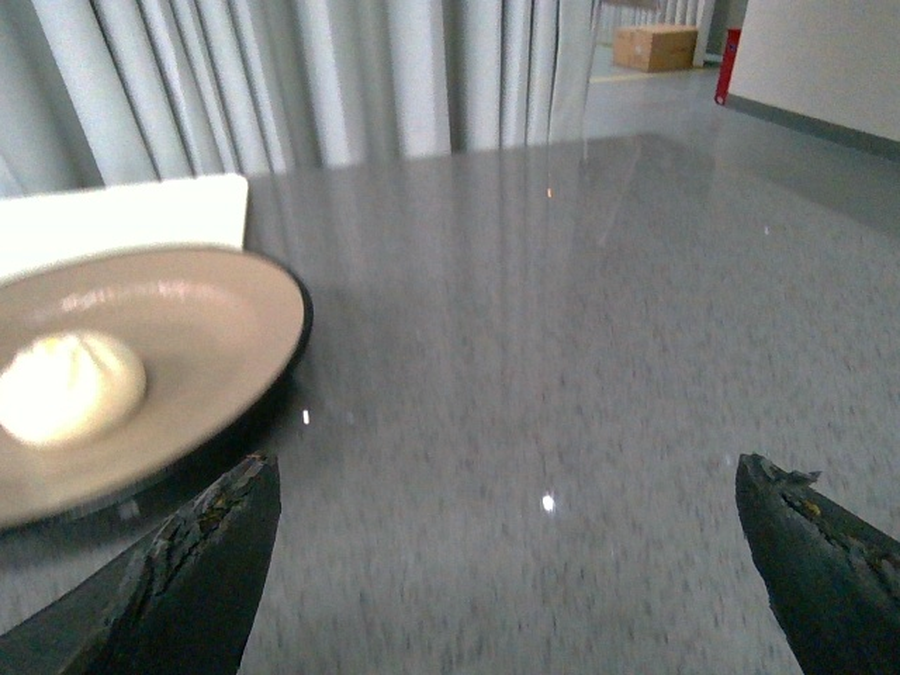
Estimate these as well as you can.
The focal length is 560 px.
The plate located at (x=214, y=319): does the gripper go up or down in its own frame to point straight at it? Down.
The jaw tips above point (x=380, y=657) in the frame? Yes.
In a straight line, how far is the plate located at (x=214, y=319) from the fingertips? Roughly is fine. Roughly 270 millimetres.
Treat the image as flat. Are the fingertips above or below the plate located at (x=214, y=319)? Below.
